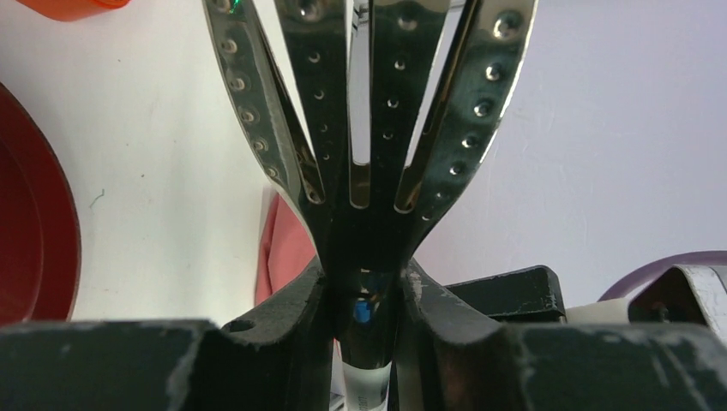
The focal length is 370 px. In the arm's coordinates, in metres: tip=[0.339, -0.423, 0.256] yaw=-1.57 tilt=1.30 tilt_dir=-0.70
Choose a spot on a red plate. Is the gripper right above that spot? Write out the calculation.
Red plate: pixel (39, 218)
Going straight down, the gripper lands at: (34, 229)
Gap right in the picture ≈ 0.003 m
Gap up in the picture ≈ 0.007 m
Picture right, in the arm's axes = (cos(yaw), sin(yaw)) = (cos(-1.57), sin(-1.57)) = (0.001, -1.000)
Picture up, in the arm's axes = (-sin(yaw), cos(yaw)) = (1.000, 0.001)
Move = gap right × picture right + gap up × picture up = 0.003 × (0.001, -1.000) + 0.007 × (1.000, 0.001) = (0.007, -0.003) m
New position = tip + move = (0.339, -0.423) + (0.007, -0.003) = (0.346, -0.426) m
Length of the move = √(0.007² + (-0.003)²) = 0.008 m
Lined up (within 0.02 m)? 0.008 < 0.02, so yes
